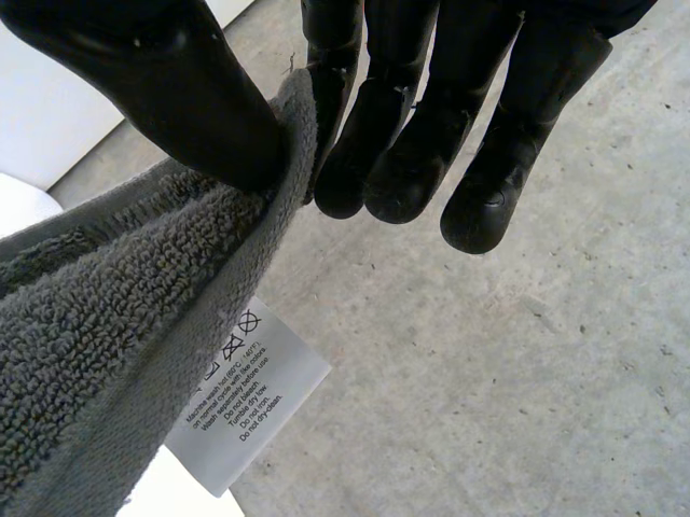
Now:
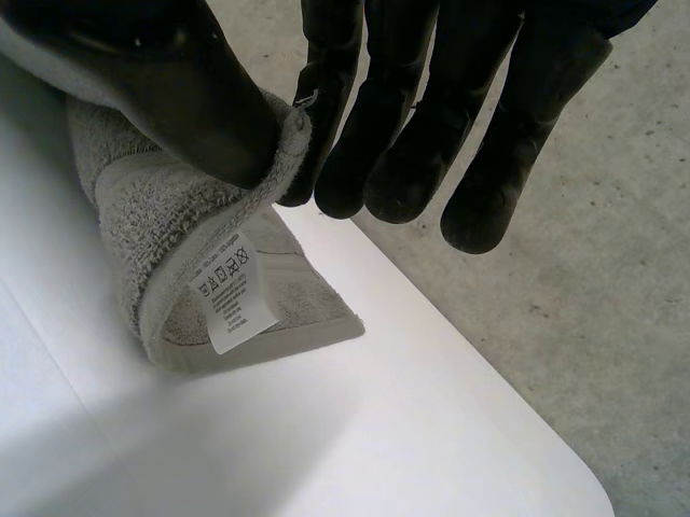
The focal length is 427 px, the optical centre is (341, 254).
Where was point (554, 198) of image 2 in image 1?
[381, 458]
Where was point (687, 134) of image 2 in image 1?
[482, 419]
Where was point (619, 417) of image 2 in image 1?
out of view
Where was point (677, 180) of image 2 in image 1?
[476, 459]
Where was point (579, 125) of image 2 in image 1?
[404, 395]
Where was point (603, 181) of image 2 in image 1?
[420, 449]
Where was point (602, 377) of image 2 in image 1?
out of view
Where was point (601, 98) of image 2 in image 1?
[421, 375]
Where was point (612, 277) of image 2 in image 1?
out of view
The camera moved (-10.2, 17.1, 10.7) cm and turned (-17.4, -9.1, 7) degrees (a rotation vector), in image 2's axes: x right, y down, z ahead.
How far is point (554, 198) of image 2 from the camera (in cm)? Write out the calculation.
Match in image 1: (381, 458)
Lens distortion: small
Without the rotation = (381, 458) rotated by (17.4, 9.1, -7) degrees = (460, 309)
Shift in y = 309 - 198 = 111 px
Pixels from centre = 309 - 254 = 55 px
Depth = (focal length * move down - pixels from centre * move ahead) / shift = (427 * 17.1 - 55 * 10.7) / 111 = (7301.7 - 588.5) / 111 = 6713.2 / 111 = 60.5 cm
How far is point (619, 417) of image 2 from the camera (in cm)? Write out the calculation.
Match in image 1: out of view, so can't triangulate
Depth ~ 58.0 cm
